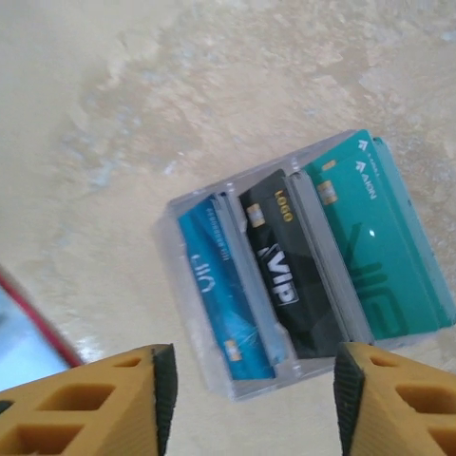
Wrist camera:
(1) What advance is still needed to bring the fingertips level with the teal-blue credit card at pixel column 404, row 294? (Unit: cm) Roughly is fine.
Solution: 7
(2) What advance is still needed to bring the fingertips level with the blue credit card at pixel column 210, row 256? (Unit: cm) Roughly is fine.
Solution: 10
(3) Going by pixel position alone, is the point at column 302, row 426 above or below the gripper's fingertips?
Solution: below
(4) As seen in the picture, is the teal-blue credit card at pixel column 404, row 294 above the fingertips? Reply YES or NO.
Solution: YES
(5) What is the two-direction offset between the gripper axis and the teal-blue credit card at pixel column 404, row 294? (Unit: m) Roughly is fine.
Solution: right 0.07, down 0.03
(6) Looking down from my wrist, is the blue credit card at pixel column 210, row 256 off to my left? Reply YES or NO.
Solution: YES
